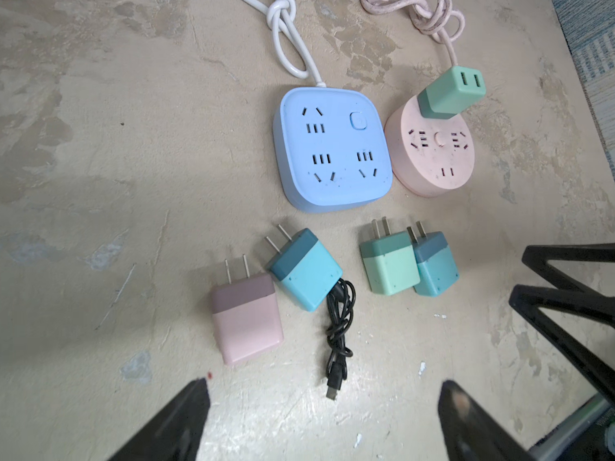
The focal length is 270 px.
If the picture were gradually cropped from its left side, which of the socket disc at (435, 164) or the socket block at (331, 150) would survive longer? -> The socket disc.
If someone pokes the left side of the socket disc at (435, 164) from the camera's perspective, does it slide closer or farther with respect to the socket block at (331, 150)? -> Farther.
